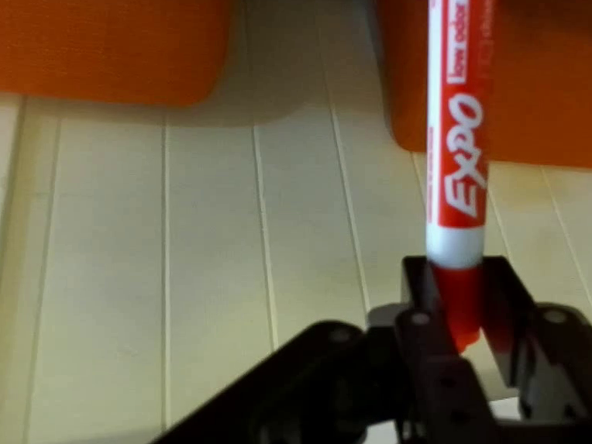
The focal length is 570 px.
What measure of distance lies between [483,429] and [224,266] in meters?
0.397

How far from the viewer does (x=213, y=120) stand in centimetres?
54.0

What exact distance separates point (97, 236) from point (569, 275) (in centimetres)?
44.1

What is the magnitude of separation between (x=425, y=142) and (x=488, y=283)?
430 millimetres

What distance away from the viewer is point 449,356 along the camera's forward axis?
10.5cm

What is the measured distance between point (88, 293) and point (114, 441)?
0.356 feet

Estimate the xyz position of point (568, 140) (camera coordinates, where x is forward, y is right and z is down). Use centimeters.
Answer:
(59.8, 29.9, -9.0)

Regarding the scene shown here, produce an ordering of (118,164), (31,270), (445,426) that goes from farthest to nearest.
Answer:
(118,164) > (31,270) > (445,426)

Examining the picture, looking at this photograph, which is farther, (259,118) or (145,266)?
(259,118)

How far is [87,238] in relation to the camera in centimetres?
46.0

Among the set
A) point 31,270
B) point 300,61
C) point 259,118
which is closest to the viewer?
point 31,270

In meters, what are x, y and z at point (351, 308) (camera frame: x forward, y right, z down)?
(0.475, 0.047, 0.072)

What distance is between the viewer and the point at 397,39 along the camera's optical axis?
56.6 cm

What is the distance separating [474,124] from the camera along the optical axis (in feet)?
0.472

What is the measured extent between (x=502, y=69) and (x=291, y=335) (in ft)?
1.052

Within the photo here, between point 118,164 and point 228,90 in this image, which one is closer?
point 118,164

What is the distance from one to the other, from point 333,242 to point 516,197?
0.224 m

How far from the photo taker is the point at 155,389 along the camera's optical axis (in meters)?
0.416

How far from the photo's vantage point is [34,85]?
452 mm

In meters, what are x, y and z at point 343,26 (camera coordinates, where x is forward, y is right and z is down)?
(0.643, 0.055, -0.222)

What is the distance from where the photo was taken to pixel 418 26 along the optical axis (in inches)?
20.88

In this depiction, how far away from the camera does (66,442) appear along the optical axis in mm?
390

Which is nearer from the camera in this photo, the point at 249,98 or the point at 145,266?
the point at 145,266
